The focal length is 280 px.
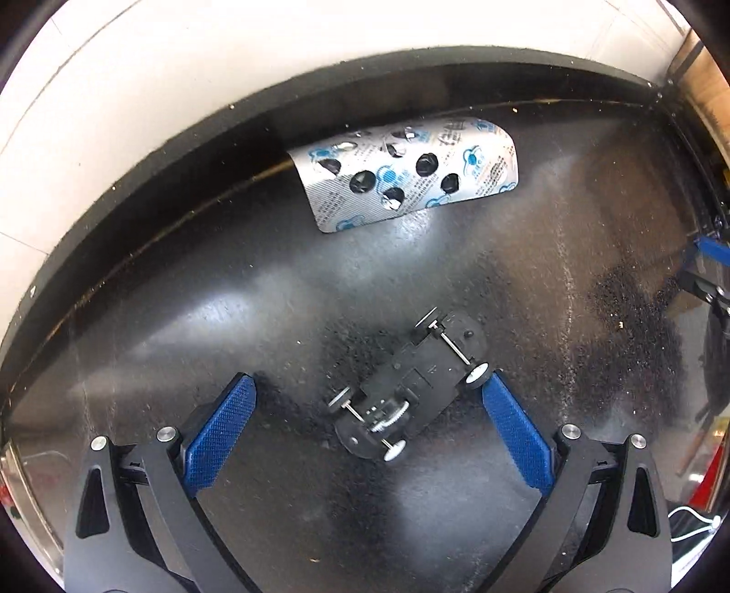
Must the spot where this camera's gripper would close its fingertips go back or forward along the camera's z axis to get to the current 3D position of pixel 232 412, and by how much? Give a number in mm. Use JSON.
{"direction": "back", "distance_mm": 39}

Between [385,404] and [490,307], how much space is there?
71mm

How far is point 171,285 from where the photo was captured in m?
0.14

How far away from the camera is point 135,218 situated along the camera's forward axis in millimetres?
109

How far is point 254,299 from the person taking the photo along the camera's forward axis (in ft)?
0.44

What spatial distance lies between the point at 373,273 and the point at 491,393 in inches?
3.06

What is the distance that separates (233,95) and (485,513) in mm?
241

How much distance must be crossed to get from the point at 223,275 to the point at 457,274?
0.12m

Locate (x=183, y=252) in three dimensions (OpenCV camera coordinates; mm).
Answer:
(-106, -25, 138)

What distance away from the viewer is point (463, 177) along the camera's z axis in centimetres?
13.1

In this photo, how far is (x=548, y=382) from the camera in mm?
122

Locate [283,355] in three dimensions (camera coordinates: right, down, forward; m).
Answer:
(-0.038, 0.028, 0.127)

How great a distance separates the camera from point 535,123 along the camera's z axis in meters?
0.16

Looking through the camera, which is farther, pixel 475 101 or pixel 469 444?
pixel 475 101

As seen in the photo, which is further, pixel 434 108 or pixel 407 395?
pixel 434 108

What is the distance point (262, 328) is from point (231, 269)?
0.121ft

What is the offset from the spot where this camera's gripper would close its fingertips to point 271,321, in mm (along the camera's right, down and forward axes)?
(-44, -22, 0)

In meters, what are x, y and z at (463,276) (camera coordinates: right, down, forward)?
(0.051, -0.010, 0.135)

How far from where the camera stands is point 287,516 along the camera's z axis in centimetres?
10.9

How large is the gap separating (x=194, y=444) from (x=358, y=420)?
6.6cm

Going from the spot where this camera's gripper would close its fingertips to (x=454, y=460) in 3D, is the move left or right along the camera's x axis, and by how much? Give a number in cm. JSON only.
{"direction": "right", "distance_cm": 4.5}

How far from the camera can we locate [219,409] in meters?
0.08

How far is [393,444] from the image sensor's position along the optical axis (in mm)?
105

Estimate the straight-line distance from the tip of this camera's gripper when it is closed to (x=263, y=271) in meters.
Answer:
0.07

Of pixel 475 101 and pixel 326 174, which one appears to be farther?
pixel 475 101
